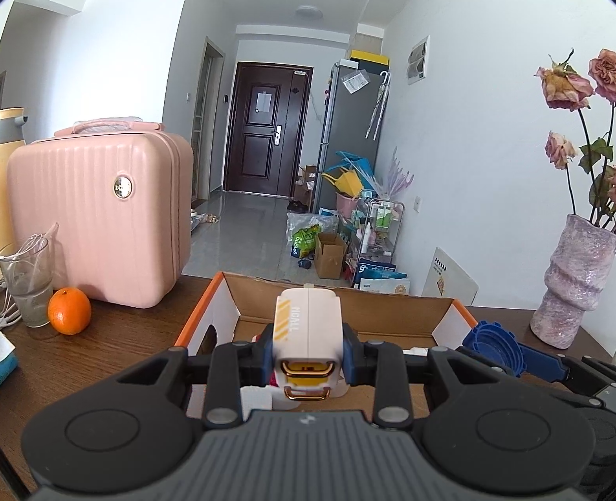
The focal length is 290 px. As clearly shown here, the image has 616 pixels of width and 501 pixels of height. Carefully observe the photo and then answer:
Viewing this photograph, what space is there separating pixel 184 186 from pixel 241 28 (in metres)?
4.404

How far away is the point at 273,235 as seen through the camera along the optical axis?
9.746ft

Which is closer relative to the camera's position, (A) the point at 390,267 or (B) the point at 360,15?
(A) the point at 390,267

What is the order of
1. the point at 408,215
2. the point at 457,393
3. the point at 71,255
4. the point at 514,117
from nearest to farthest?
1. the point at 457,393
2. the point at 71,255
3. the point at 514,117
4. the point at 408,215

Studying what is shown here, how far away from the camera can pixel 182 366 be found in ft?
0.274

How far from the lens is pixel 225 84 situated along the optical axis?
11.687 ft

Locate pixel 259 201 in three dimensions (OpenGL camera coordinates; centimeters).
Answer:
(-70.1, 70.3, -415.1)

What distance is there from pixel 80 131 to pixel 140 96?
2.347 m

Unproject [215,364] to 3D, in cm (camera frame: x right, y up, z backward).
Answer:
(-2.9, -3.5, -8.3)

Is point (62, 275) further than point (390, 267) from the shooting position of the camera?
No

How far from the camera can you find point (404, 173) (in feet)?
6.458

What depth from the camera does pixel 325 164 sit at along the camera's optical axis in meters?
2.734

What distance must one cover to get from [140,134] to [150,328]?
0.782 feet

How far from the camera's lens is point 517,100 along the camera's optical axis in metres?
0.772

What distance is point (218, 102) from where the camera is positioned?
3.435 m

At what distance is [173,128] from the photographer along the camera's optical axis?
2.401m

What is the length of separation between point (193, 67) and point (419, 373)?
330.6 centimetres

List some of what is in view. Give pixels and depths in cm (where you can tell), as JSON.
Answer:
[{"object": "wooden table", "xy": [114, 342], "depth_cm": 29.1}, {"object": "pink hard-shell case", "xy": [100, 224], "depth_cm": 29.5}, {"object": "white power bank", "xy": [307, 330], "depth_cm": 12.6}, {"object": "orange", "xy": [69, 311], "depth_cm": 26.3}, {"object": "clear glass", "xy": [26, 281]}, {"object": "open cardboard box", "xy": [350, 306], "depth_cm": 37.7}]
